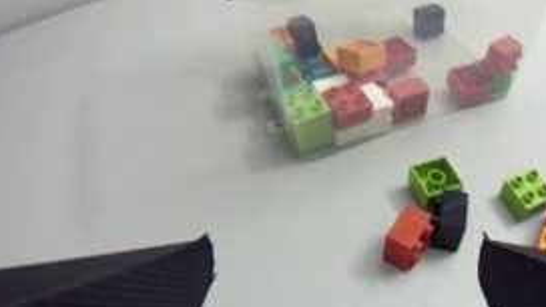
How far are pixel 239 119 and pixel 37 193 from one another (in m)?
0.208

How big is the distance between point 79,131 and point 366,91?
289 millimetres

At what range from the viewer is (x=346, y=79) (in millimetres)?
319

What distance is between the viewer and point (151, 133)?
1.387 ft

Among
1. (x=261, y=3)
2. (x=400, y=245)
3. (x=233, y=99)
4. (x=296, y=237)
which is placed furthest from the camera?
(x=233, y=99)

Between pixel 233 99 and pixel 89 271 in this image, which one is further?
pixel 233 99

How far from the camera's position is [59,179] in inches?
15.57

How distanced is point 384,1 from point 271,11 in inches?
2.87

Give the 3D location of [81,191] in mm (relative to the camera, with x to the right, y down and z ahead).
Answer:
(-173, 35, 383)

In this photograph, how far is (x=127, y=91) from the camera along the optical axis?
0.472 meters

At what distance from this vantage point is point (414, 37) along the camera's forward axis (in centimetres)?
30.4

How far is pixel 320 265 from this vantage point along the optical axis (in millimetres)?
312

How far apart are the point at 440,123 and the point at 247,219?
19.2cm

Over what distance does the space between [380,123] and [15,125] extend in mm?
395

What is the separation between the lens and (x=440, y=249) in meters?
0.306

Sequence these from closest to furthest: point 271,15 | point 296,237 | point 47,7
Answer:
point 271,15
point 296,237
point 47,7

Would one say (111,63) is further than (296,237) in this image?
Yes

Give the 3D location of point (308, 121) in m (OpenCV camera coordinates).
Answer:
(0.026, -0.024, 0.342)

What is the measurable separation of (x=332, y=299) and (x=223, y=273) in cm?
7.9

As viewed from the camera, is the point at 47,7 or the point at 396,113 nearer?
the point at 396,113

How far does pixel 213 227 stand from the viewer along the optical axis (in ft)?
1.128

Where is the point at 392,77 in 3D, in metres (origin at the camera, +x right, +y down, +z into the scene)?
(0.090, -0.058, 0.332)

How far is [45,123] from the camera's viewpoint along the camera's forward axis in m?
0.453
